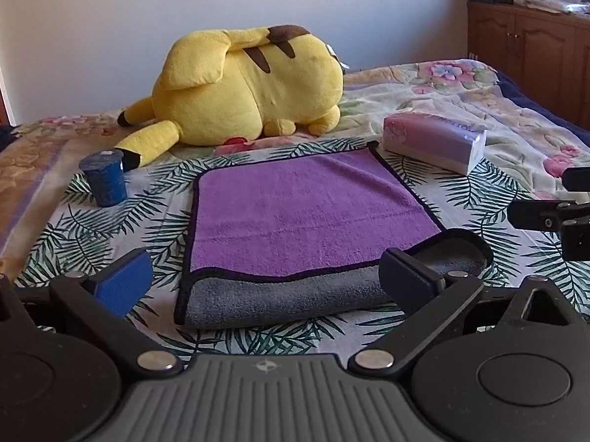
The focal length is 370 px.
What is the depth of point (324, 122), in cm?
71.3
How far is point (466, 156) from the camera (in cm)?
45.8
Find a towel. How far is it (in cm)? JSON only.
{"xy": [304, 215], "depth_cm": 41.6}
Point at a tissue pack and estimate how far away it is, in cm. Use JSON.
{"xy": [433, 141], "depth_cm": 49.3}
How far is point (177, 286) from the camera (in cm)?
32.3
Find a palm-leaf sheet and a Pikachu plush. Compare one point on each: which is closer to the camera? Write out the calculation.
Palm-leaf sheet: at (107, 235), depth ≈ 41.4 cm
Pikachu plush: at (250, 87), depth ≈ 66.6 cm
Comparison: 41.4 < 66.6
Closer to the camera: palm-leaf sheet
